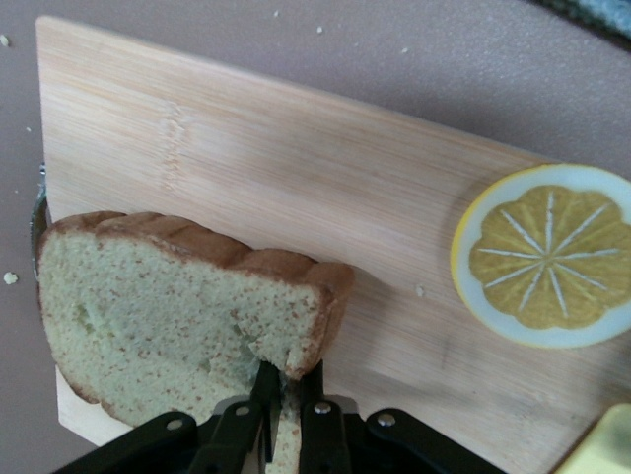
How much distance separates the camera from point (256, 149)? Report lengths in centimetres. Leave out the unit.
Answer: 13.8
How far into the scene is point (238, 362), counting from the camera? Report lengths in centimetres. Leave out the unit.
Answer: 14.9
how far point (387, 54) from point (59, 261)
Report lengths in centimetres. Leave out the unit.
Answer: 16.0
